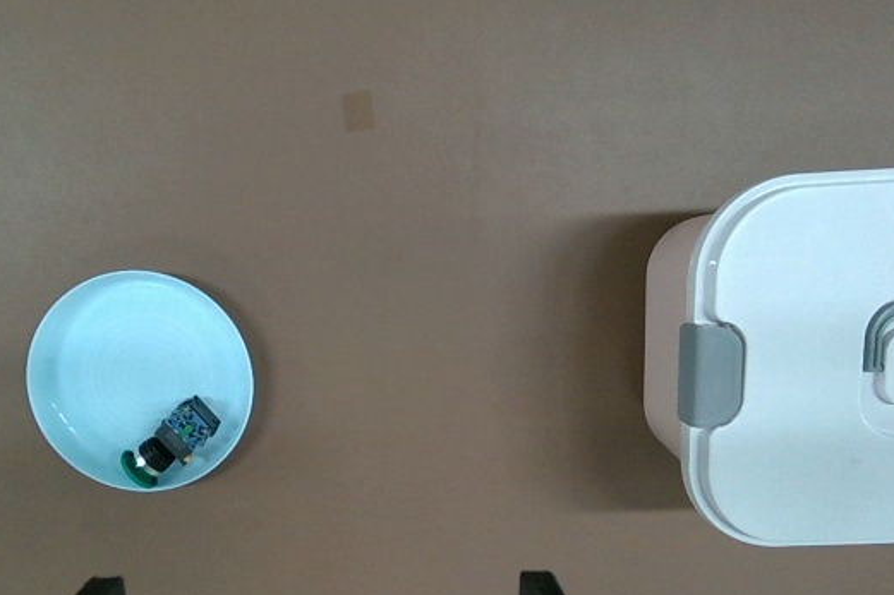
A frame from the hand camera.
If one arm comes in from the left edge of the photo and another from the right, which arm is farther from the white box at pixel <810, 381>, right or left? left
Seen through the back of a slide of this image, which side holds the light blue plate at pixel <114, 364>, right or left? right
